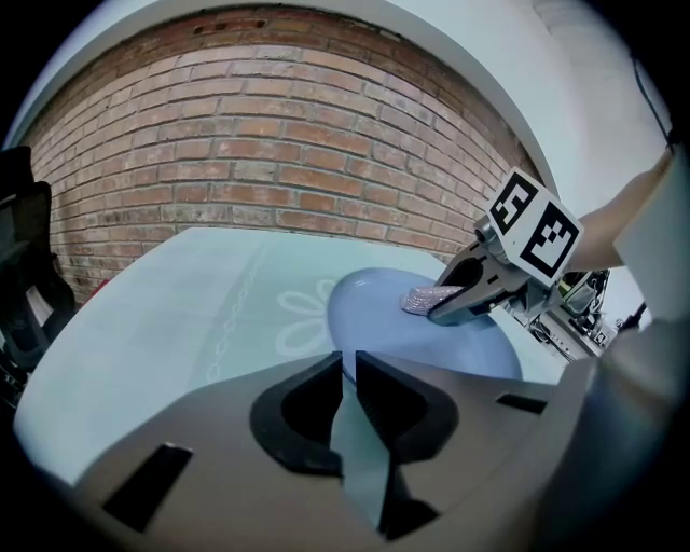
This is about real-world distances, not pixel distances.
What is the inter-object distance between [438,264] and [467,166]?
0.415 m

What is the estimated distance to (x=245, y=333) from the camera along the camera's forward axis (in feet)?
0.458

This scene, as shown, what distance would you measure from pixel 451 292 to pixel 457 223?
577mm

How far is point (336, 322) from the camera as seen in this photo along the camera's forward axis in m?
0.176

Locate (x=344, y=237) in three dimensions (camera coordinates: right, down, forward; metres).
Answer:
(-0.004, -0.114, 0.495)

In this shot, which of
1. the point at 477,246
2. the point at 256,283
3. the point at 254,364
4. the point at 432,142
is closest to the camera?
the point at 254,364

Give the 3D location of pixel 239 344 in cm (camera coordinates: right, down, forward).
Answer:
(-9.8, 6.5, 12.8)

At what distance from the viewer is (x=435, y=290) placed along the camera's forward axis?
18.2cm

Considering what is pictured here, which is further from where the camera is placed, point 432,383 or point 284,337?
point 284,337

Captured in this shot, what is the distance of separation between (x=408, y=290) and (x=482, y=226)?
13.8 cm

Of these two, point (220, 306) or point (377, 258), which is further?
point (377, 258)

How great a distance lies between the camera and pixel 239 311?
6.39 inches

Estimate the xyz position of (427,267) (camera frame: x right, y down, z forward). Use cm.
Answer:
(22.4, -1.8, 41.9)

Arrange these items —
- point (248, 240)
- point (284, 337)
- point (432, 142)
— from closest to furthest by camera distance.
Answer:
point (284, 337)
point (248, 240)
point (432, 142)

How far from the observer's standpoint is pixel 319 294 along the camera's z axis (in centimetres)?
22.2

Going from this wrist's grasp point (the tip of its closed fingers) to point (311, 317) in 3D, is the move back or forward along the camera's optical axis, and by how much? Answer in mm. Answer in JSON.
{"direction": "forward", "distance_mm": 71}

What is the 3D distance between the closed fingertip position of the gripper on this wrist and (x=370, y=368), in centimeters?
2.1

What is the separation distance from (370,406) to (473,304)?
14.3cm

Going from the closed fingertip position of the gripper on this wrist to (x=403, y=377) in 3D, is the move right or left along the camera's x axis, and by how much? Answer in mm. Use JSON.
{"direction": "right", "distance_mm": 21}

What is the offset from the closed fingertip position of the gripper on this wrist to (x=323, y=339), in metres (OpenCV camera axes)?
(-0.030, 0.013, 0.049)

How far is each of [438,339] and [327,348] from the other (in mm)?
133

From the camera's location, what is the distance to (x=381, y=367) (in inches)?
3.33

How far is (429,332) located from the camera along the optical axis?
0.181 m

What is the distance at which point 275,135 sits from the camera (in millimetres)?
309

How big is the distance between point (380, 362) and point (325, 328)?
0.302 feet

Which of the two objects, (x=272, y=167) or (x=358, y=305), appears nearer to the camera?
(x=358, y=305)

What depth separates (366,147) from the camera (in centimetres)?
37.5
